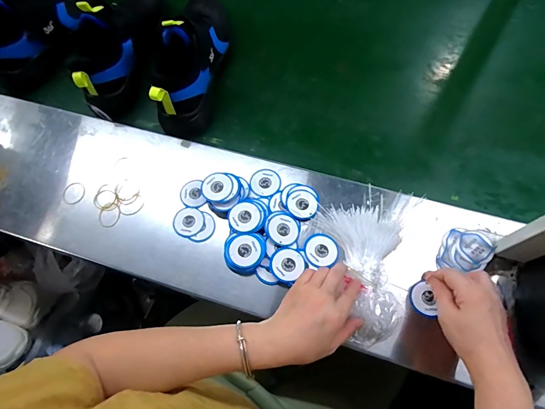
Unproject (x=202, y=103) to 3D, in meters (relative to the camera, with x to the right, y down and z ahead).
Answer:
(-0.119, -0.170, 0.596)

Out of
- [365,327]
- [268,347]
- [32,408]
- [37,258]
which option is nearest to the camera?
[32,408]

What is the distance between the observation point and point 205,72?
22.71 inches

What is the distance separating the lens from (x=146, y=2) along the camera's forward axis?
658mm

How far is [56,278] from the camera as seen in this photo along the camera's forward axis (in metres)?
0.751

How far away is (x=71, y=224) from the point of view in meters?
0.523

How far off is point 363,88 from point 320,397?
1.887 feet

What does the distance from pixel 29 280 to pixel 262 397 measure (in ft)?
1.994

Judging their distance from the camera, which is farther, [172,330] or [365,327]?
[365,327]

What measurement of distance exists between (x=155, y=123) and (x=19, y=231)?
27.9 cm

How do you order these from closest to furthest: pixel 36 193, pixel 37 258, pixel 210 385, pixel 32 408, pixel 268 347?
pixel 32 408 → pixel 268 347 → pixel 210 385 → pixel 36 193 → pixel 37 258

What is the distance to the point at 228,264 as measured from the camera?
1.596ft

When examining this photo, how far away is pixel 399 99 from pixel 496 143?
0.176m

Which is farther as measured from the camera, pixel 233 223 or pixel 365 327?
pixel 233 223

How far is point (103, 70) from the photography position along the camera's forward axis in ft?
1.863

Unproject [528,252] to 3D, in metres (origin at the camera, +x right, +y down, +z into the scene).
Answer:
(0.319, 0.061, 0.451)

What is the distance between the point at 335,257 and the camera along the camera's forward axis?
1.606 ft

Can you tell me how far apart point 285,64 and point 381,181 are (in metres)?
0.304

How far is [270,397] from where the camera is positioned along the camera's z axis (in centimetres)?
54.2

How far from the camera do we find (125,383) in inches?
12.87

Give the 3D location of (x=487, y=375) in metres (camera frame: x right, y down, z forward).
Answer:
(0.208, 0.167, 0.342)

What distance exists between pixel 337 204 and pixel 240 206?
14.3 centimetres

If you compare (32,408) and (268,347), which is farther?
(268,347)
